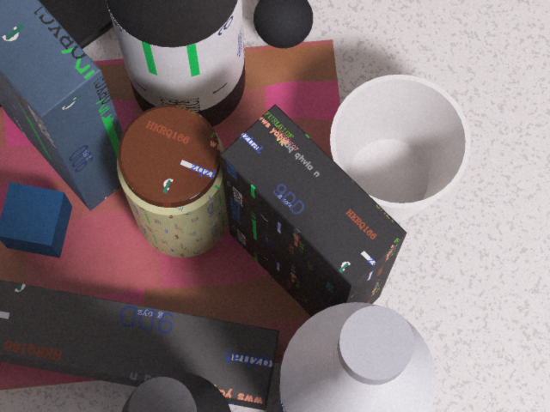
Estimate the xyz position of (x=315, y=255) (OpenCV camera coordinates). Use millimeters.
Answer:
(21, 25, 667)

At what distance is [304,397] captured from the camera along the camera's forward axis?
60.8cm

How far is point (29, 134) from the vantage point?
811 millimetres

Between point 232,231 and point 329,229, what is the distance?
6.76 inches

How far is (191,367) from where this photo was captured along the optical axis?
0.780 metres

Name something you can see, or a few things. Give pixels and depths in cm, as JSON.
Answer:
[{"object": "bottle", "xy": [357, 363], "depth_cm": 51.8}, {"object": "cup", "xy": [401, 142], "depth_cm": 85.3}]

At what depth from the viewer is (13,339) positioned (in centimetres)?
78.4

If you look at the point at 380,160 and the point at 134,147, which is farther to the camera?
the point at 380,160

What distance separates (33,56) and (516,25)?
36.1 centimetres

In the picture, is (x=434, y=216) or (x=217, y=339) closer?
(x=217, y=339)

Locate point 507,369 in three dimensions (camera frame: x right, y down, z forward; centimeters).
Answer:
(14.7, 10.4, 82.2)

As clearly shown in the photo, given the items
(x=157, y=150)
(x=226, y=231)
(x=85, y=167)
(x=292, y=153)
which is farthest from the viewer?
(x=226, y=231)

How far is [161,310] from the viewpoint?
2.587 ft

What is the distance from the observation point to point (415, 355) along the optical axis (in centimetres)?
60.7

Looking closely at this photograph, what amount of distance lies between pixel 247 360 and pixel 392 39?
0.247 meters

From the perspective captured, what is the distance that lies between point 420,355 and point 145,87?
27.3 cm

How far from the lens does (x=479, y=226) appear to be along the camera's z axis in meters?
0.846

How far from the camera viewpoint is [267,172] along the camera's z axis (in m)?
0.668
